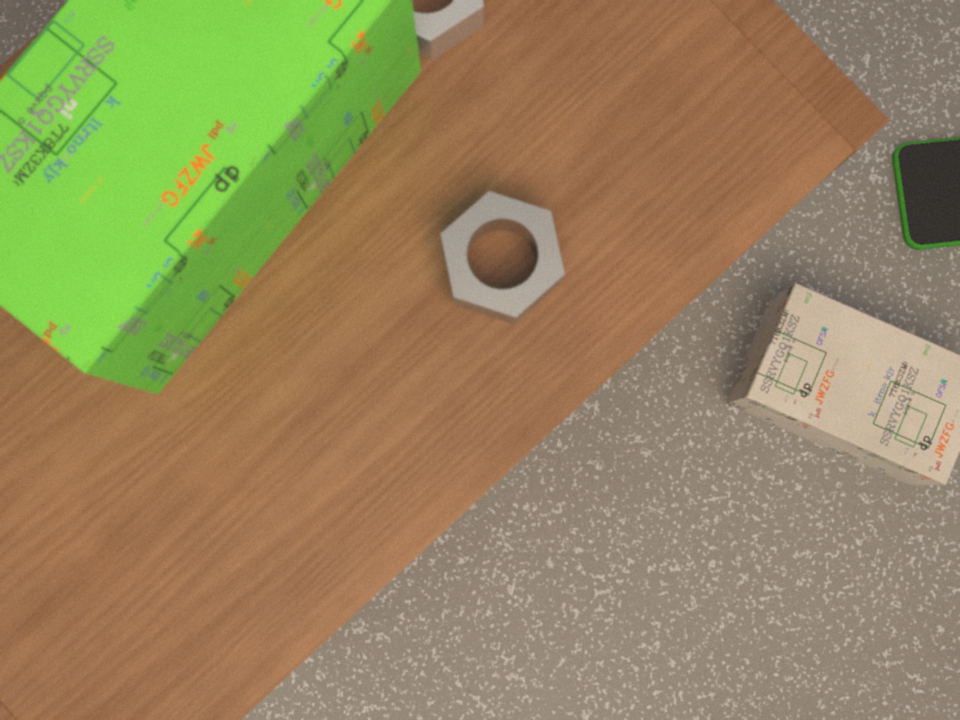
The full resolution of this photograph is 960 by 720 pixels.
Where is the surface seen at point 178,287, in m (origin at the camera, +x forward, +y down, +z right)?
(0.323, -0.018, -0.076)

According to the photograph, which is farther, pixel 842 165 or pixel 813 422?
pixel 842 165

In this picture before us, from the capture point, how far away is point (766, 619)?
2.626 ft

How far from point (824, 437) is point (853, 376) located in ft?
0.143

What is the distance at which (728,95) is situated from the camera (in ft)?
1.265

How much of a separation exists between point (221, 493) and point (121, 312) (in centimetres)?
8.5

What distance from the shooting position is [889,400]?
2.459 ft

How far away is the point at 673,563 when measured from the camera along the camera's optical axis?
0.803 m

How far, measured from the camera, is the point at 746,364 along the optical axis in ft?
2.625

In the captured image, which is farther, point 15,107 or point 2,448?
point 2,448

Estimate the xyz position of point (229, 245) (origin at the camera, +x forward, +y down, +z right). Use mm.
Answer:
(336, -30, -66)

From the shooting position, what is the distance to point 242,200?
0.320 m

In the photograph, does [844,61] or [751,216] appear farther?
[844,61]

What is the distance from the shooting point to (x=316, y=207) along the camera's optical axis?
1.252ft

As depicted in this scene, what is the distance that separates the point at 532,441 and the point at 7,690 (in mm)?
167

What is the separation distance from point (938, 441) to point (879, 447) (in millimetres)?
35

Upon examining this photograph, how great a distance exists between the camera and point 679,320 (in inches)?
32.22
